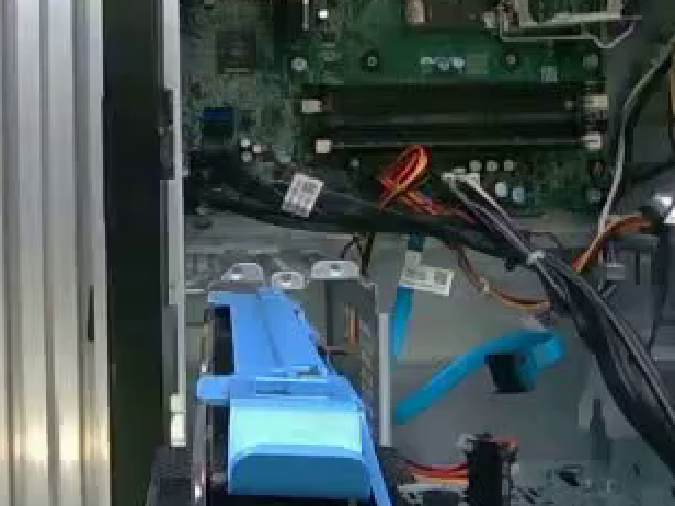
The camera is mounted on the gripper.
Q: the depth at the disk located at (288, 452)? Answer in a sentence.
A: That's 4.6 inches.
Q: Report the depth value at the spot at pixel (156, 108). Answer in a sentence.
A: The spot at pixel (156, 108) sits about 11.6 inches away.
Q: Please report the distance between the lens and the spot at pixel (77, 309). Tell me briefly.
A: Maybe 18.6 inches.
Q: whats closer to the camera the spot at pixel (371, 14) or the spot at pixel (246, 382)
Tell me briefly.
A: Should be the spot at pixel (246, 382).
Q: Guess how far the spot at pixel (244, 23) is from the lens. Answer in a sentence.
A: It's roughly 17.8 inches from the lens.
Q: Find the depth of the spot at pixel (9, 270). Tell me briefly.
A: About 18.4 inches.
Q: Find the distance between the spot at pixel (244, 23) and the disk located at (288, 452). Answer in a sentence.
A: That's roughly 14.5 inches.
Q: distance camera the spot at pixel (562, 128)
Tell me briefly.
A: Around 18.7 inches.
